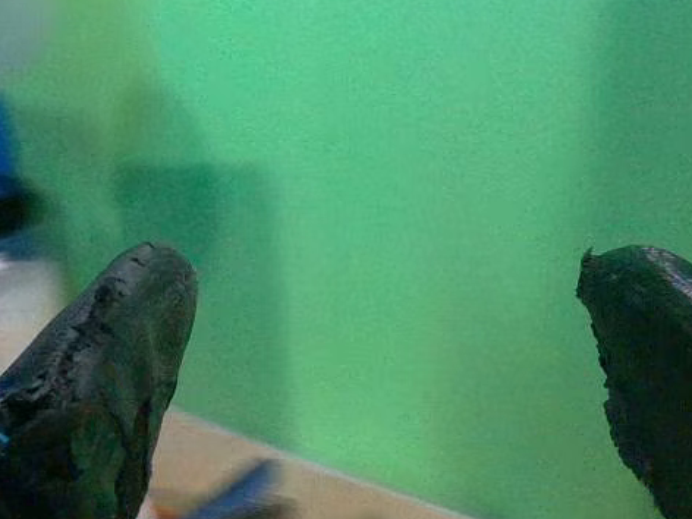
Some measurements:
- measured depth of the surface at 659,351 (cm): 7.8
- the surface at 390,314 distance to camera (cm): 32.2
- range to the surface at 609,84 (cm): 23.9
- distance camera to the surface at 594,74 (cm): 24.0
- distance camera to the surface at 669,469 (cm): 7.9
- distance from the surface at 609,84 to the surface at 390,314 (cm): 15.6
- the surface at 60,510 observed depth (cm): 6.4
